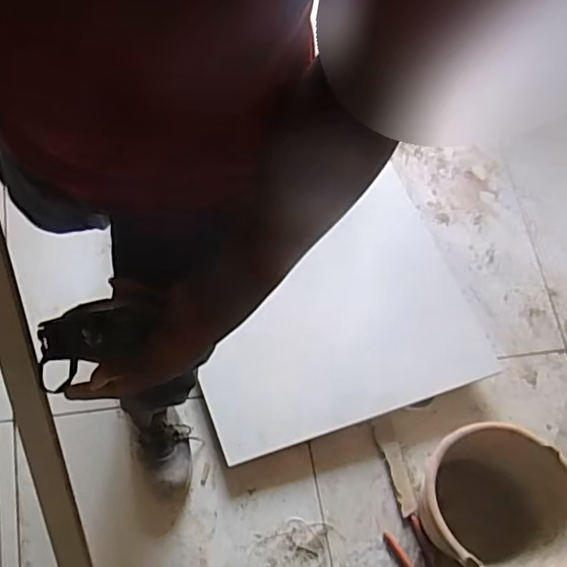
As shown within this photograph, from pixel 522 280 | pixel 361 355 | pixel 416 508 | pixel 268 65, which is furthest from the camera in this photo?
pixel 522 280

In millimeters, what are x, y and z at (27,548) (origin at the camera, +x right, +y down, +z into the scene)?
(-525, 545, 1048)

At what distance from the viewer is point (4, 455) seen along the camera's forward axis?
42.80 inches

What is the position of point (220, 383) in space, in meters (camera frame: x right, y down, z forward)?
(-0.136, 0.218, 1.194)

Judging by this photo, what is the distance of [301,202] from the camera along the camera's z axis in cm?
44.4

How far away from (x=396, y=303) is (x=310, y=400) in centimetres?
33.8

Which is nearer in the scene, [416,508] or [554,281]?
[416,508]

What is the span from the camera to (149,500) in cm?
111.7

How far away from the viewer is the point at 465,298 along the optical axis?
4.757 feet

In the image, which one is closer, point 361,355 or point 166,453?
point 166,453

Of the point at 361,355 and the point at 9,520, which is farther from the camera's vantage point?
the point at 361,355

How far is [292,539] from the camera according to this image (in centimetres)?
113.5

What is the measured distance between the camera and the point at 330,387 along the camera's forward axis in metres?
1.275

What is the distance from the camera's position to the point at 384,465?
1229mm

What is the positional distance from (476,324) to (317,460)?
51.0 centimetres

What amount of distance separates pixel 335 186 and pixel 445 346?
1.017m

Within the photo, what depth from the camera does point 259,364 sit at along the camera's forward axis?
48.54 inches

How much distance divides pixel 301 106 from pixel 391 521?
100.5 cm

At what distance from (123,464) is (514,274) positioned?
3.477 feet

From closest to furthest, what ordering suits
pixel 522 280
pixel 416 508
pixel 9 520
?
pixel 9 520 < pixel 416 508 < pixel 522 280

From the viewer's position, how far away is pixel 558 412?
1.353 metres

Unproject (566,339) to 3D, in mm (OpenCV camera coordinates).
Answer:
(667, 144, 1459)

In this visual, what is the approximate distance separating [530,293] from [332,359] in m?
0.547
